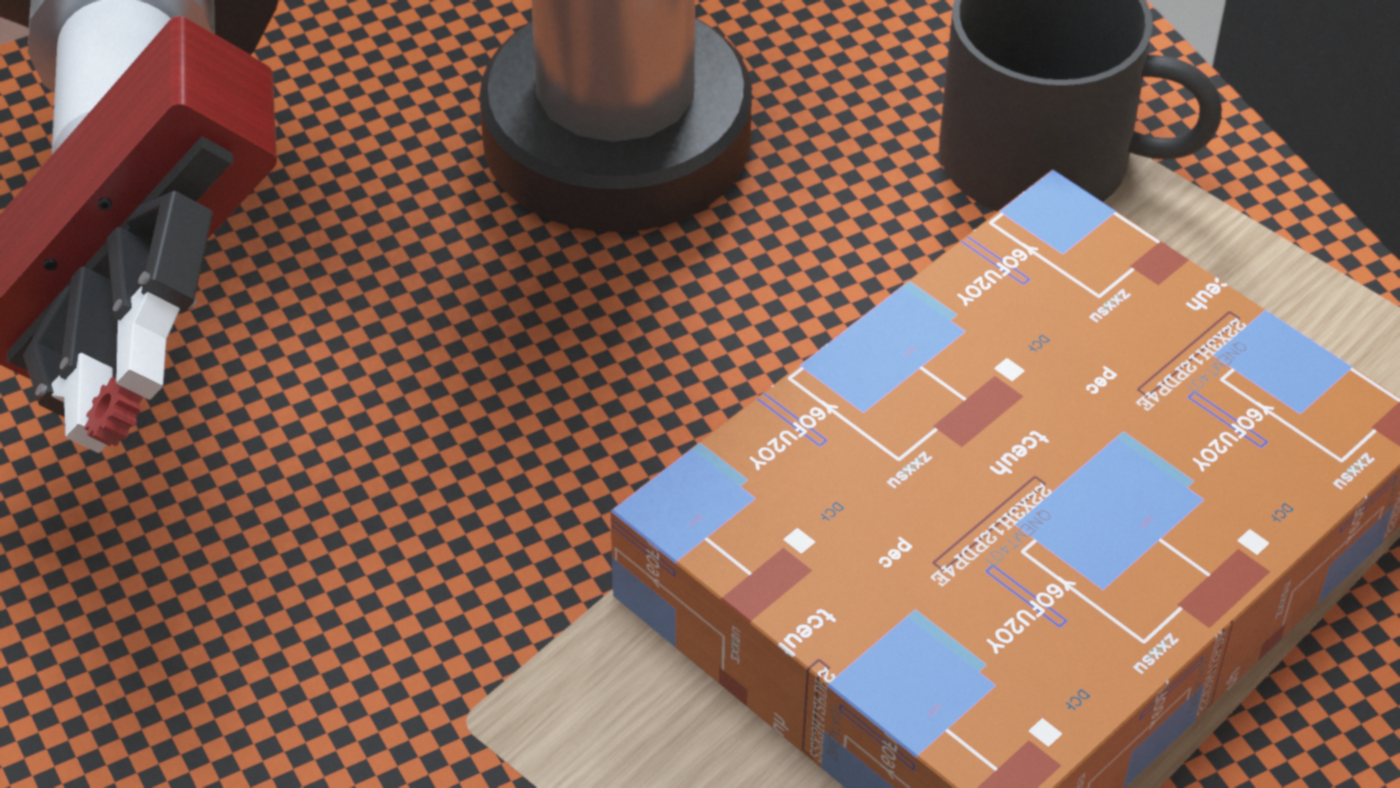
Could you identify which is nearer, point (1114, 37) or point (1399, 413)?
point (1399, 413)

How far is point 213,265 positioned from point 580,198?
0.536ft

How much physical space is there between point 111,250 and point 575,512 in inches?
9.53

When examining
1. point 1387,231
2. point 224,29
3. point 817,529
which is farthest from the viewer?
point 1387,231

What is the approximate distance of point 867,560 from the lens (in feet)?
3.386

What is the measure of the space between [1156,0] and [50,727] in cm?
161.0

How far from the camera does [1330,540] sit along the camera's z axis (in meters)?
1.050

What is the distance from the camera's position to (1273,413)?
1.080m

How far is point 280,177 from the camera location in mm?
1240

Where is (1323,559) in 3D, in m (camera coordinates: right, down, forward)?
(0.239, 0.064, 1.058)

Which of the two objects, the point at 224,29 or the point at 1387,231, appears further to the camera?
the point at 1387,231

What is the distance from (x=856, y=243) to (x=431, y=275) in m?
0.187

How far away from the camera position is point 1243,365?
1.096 m

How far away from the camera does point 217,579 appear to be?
1095mm

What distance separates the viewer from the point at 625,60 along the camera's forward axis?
1172 mm

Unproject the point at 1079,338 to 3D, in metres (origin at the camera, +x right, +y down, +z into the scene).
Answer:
(0.152, -0.022, 1.105)

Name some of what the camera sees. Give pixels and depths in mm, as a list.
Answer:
- gear (112, 413): 910 mm

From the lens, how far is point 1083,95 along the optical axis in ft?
3.840
